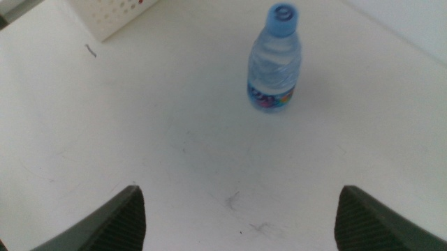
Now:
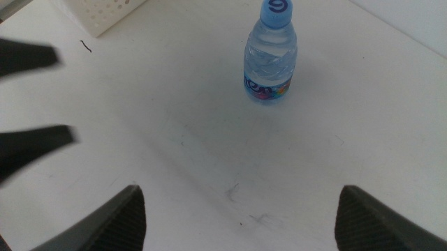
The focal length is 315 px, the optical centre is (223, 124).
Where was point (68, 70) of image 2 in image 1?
[71, 74]
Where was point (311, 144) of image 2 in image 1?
[314, 154]
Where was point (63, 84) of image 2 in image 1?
[66, 88]
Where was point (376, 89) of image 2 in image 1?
[379, 100]
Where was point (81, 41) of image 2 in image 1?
[86, 45]
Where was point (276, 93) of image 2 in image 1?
[279, 101]
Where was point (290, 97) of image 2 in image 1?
[293, 105]
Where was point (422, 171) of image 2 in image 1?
[425, 184]
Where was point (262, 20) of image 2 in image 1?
[267, 29]
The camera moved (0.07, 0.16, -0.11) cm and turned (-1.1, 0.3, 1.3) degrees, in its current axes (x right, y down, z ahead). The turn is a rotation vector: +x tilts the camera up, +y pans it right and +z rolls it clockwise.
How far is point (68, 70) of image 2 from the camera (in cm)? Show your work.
Same point in image 1: (71, 74)
Lens distortion: small
Corrected for the turn = (71, 74) rotated by (1.1, -0.3, -1.3) degrees = (67, 71)
Shift in x = 67 - 68 = -1 px, too small to triangulate
Depth ≈ 48.4 cm
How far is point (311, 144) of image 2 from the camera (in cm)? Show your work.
Same point in image 1: (314, 154)
Lens distortion: small
Corrected for the turn = (314, 154) rotated by (1.1, -0.3, -1.3) degrees = (313, 146)
Shift in x = 313 - 311 = 2 px, too small to triangulate
Depth ≈ 42.3 cm
